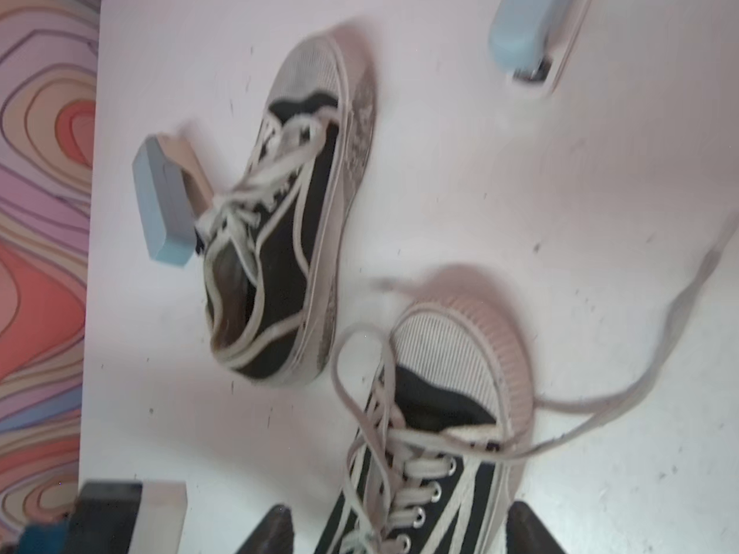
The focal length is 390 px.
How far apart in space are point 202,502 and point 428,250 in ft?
1.087

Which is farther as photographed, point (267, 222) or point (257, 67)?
point (257, 67)

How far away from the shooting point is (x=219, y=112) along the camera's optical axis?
43.8cm

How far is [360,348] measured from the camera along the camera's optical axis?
302mm

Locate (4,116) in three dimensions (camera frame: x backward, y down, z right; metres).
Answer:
(-0.581, -0.198, -0.484)

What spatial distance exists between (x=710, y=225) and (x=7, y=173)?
2.526ft

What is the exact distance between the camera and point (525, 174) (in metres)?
0.241

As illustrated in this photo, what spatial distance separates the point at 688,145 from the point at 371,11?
24.8cm

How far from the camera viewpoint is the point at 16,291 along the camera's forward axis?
579 millimetres

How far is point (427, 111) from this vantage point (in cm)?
28.8

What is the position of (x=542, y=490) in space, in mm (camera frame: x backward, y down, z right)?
(-217, 117, 102)

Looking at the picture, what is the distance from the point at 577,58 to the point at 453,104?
0.080 meters

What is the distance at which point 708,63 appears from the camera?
0.633ft

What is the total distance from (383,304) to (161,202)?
231 mm

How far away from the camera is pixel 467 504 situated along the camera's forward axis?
0.200 metres

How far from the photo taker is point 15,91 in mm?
592

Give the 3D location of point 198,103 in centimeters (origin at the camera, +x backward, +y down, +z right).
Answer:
(-46.3, -17.6, -18.6)

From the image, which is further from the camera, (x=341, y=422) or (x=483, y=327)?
(x=341, y=422)

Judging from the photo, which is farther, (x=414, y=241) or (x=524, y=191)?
(x=414, y=241)

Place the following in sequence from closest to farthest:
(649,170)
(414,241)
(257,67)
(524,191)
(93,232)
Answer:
1. (649,170)
2. (524,191)
3. (414,241)
4. (257,67)
5. (93,232)

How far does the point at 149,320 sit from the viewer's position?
483 mm

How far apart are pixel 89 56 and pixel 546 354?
0.775 m

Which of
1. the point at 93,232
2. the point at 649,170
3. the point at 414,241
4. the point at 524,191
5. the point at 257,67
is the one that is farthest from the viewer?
the point at 93,232
